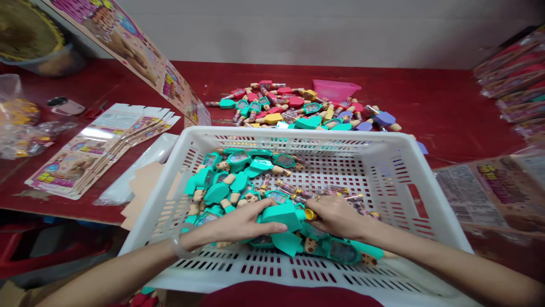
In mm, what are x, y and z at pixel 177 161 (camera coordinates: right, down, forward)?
(-228, 24, 338)

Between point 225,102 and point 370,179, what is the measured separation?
2.393ft

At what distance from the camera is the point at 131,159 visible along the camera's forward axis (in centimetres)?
54.9

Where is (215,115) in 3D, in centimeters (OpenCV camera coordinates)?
(-25.6, -24.5, 64.1)

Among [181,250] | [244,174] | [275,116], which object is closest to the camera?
[181,250]

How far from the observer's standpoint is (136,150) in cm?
56.8

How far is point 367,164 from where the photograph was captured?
0.478 metres

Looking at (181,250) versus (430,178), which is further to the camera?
(430,178)

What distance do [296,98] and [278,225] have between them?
25.81 inches

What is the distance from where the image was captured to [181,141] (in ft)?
1.157

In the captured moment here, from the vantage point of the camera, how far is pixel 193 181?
38.0 cm

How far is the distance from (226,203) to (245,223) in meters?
0.202

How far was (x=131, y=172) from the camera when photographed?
480 mm

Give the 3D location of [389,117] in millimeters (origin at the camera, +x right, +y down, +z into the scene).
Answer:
(488, -194, 542)

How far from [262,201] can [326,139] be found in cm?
27.7

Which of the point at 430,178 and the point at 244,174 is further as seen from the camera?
the point at 244,174

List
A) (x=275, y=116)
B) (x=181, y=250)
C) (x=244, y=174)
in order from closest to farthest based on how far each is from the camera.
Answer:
(x=181, y=250) → (x=244, y=174) → (x=275, y=116)

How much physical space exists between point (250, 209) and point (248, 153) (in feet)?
0.833

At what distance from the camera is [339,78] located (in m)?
0.731

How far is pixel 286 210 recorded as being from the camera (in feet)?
0.780

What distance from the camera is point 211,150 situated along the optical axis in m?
0.482

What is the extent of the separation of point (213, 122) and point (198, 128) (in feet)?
0.873

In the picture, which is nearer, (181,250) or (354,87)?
(181,250)
